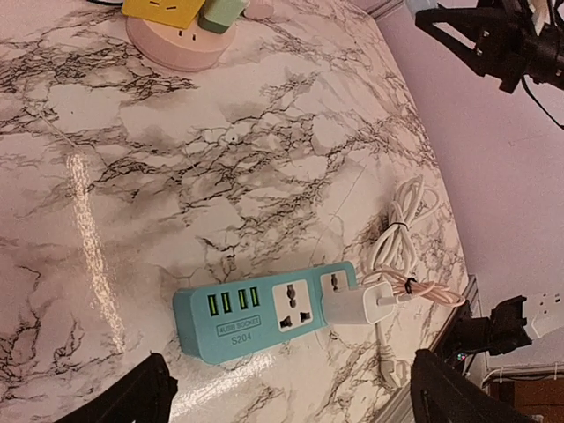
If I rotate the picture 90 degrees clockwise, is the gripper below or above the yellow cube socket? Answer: Below
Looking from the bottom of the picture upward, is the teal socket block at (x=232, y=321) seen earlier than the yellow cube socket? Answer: Yes
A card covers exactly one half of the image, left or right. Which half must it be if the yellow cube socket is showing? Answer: Right
